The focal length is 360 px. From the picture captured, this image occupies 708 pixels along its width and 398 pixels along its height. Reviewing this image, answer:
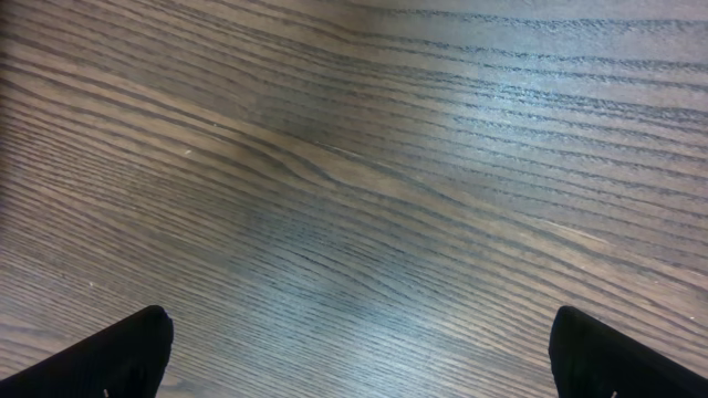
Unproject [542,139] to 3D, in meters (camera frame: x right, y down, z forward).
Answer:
(0.081, -0.026, 0.155)

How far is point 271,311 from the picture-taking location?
19.6 cm

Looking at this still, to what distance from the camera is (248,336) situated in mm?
202

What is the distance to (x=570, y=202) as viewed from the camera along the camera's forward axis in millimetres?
160

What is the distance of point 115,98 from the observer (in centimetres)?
17.4

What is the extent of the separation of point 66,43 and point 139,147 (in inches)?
2.27

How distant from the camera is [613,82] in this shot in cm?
14.6

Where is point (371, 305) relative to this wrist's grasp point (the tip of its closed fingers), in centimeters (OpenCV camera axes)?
(0.9, 2.1, 9.2)

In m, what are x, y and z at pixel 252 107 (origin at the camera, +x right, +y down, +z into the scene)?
(-0.048, -0.043, 0.167)

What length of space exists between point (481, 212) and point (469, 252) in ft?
0.068

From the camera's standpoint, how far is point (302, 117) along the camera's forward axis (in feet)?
0.543

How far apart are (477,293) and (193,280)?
0.151 metres

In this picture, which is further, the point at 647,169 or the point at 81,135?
the point at 81,135

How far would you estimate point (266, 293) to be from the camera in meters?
0.193

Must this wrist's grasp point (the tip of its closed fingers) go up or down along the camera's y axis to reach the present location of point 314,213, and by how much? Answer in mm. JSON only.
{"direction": "up", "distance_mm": 27}

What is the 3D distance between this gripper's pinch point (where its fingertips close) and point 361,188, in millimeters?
85

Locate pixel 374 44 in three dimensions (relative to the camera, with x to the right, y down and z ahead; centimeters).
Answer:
(0.8, -6.7, 15.3)

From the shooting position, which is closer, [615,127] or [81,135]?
[615,127]

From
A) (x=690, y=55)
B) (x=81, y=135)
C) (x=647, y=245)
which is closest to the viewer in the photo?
(x=690, y=55)

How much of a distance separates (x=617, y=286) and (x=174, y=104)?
22.8cm

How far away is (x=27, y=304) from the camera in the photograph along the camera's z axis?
0.217 m

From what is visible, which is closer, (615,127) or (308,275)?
(615,127)

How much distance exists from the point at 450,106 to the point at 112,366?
14.5 centimetres

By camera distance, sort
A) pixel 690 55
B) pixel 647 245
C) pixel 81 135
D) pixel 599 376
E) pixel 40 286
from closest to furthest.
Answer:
pixel 599 376 < pixel 690 55 < pixel 647 245 < pixel 81 135 < pixel 40 286

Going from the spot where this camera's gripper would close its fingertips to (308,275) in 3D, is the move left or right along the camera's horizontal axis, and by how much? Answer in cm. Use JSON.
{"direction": "left", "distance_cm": 2.4}

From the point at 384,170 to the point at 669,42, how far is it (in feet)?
0.405

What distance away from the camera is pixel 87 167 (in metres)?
0.186
